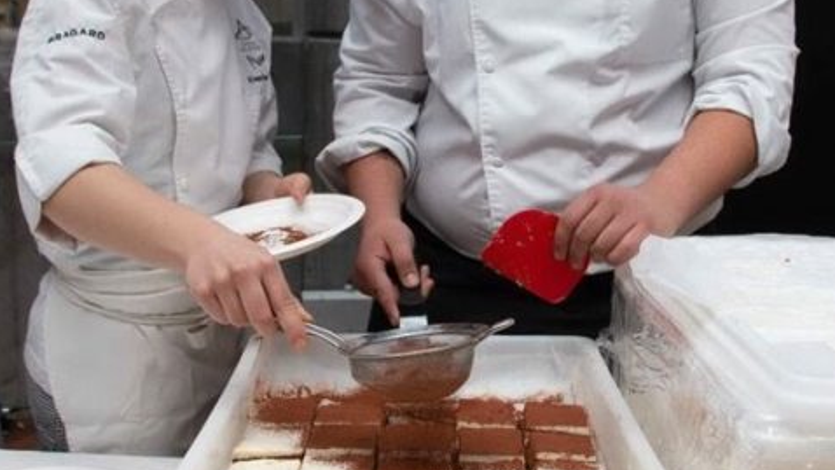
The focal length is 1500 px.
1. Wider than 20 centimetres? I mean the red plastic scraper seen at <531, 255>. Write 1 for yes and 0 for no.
0
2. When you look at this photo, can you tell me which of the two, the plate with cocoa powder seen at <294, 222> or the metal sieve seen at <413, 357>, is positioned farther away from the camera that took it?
The plate with cocoa powder.
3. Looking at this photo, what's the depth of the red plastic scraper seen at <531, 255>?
149.2 centimetres.
